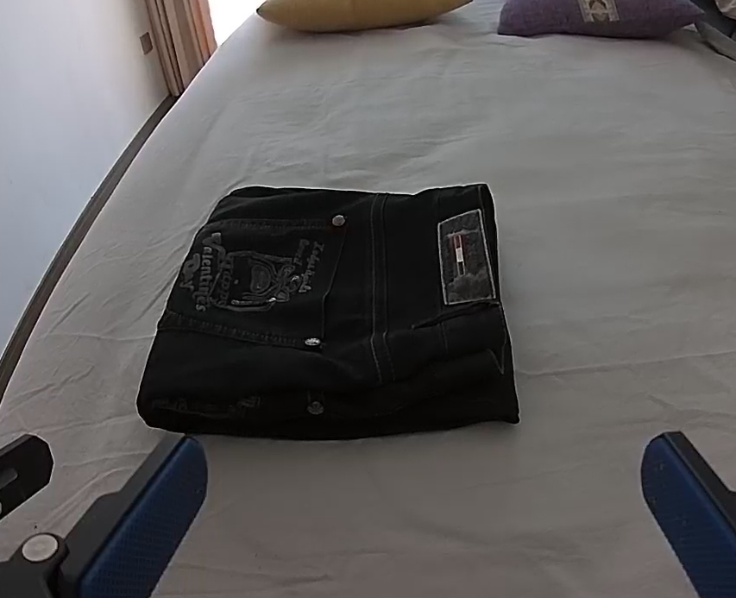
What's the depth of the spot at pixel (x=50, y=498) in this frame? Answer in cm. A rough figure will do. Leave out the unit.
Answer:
29
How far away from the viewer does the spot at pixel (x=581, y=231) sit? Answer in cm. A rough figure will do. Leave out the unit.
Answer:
45
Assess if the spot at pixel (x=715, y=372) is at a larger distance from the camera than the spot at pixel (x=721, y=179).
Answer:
no
